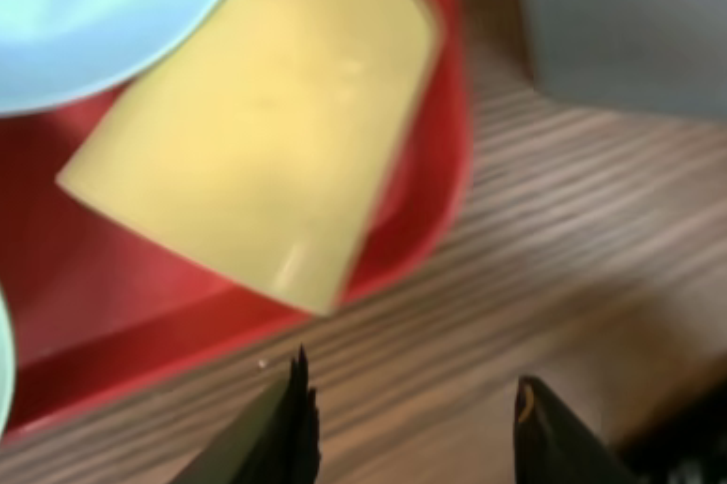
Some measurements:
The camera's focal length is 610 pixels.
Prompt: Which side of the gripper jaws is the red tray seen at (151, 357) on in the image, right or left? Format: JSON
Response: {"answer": "left"}

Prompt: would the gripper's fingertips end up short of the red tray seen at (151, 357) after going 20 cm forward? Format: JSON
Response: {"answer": false}

